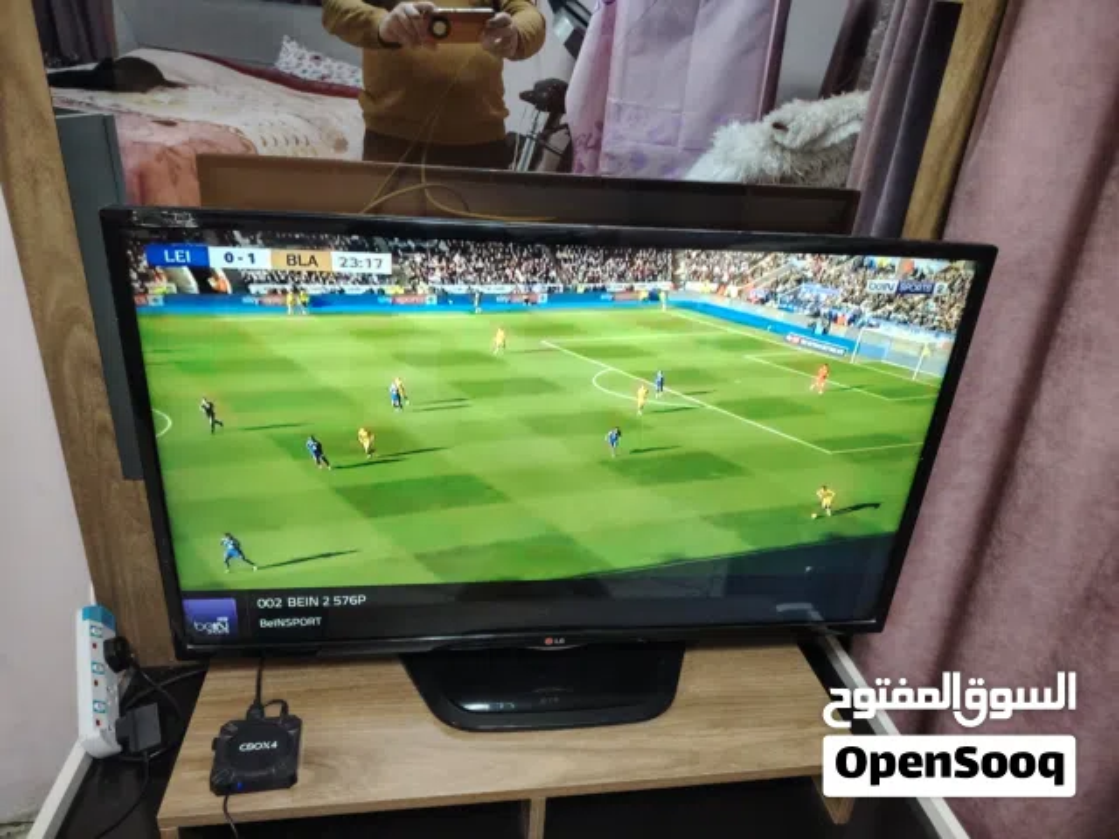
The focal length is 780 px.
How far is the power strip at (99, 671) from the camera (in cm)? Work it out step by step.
Opposite edges: (97, 603), (101, 758)
Actual size ≈ 22.1 cm
Apparent size = √((101 - 97)² + (758 - 603)²) = 155 px
Depth = focal length · actual size / apparent size = 780 · 22.1 / 155 = 111.2 cm
